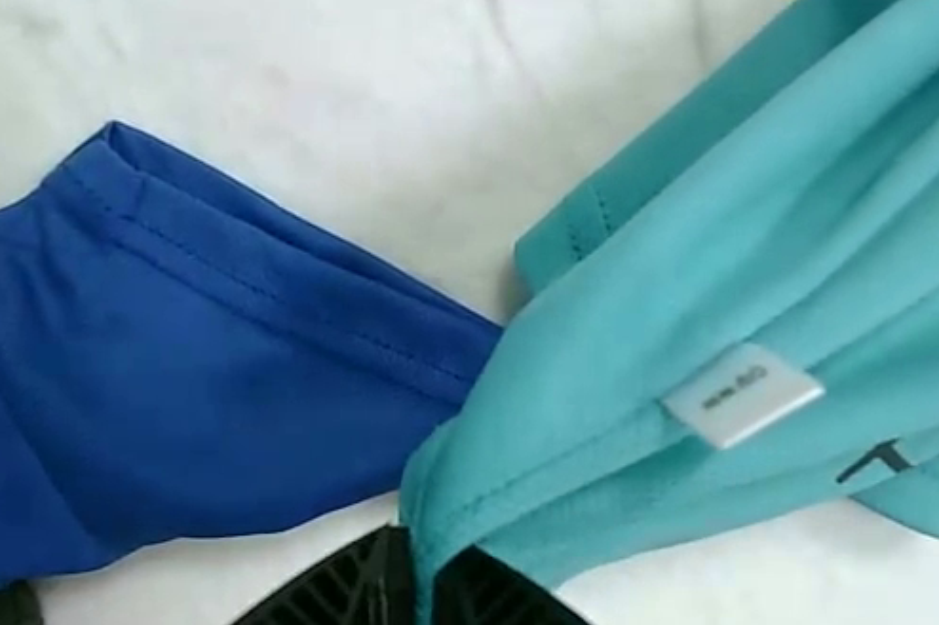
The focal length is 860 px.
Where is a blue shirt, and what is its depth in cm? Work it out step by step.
Pixel: (139, 378)
Endpoints: (123, 123), (209, 536)
Size in the image = sqrt((209 - 123)**2 + (536 - 123)**2) = 422 px
Real size ~ 8.9 cm
Distance from the camera = focal length * real size / size in the image = 860 * 8.9 / 422 = 18.1 cm
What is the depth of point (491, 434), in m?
0.130
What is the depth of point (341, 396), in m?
0.182
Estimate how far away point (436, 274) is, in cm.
18.2
